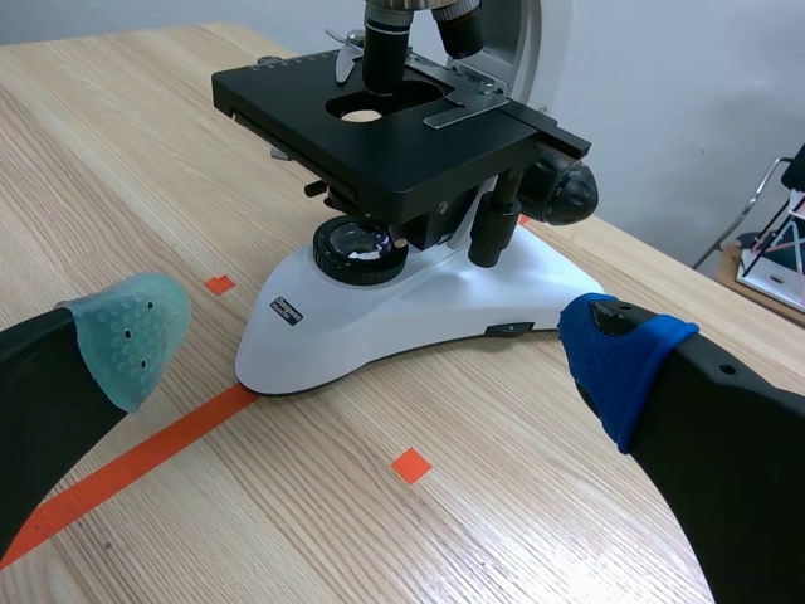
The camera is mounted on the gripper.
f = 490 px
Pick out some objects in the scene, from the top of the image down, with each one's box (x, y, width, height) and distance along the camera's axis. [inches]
- black and white microscope: [213, 0, 388, 395], 9.7 in
- orange tape square: [204, 274, 31, 22], 15.9 in
- orange tape strip: [0, 385, 258, 185], 10.5 in
- orange tape square: [391, 448, 40, 36], 12.5 in

